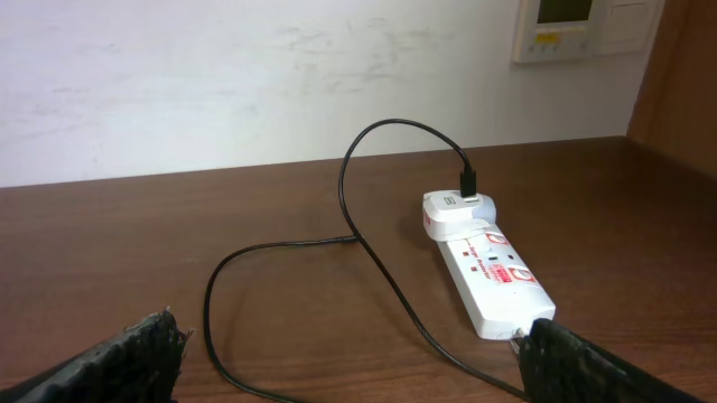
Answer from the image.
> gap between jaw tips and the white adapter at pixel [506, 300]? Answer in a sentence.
Right now, the white adapter at pixel [506, 300] is 24.0 cm from the gripper tips.
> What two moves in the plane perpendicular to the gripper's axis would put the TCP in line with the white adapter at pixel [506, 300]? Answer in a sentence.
To center the white adapter at pixel [506, 300] on the tool axis, the gripper moves 12.2 cm to the right and 12.6 cm down.
